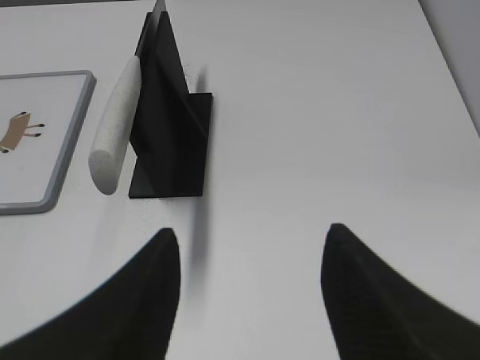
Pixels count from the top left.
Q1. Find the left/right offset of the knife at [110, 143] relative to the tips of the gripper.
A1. Should be 9.1 centimeters to the left.

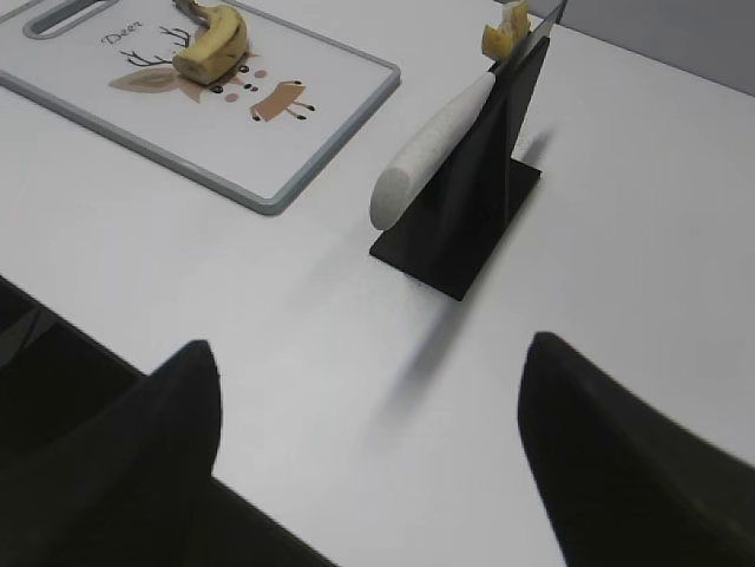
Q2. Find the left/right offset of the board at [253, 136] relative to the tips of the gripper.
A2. Should be 9.4 centimeters to the left.

